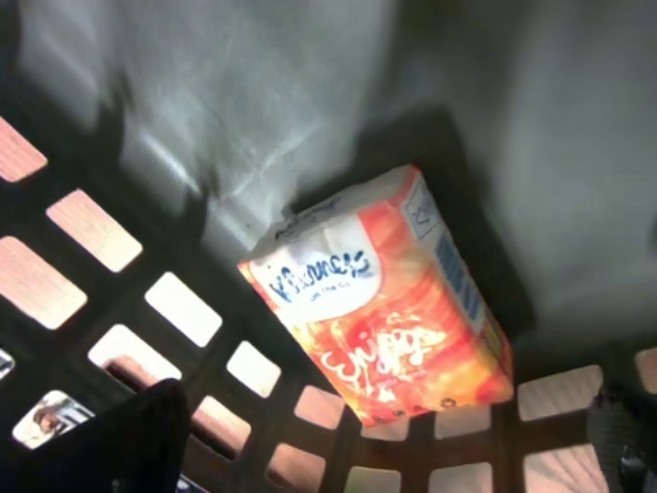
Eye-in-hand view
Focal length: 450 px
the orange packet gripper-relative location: 0.1 cm left, 0.5 cm up, 2.9 cm forward
